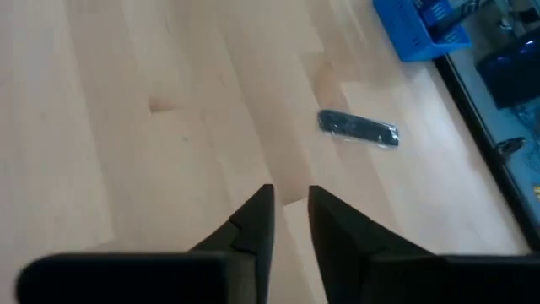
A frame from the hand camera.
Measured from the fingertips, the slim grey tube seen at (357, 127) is 25.9 centimetres away.
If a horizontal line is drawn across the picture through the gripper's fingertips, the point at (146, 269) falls below it.
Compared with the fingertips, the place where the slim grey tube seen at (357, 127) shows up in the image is higher.
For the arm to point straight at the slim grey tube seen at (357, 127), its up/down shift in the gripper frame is 3.7 centimetres down.
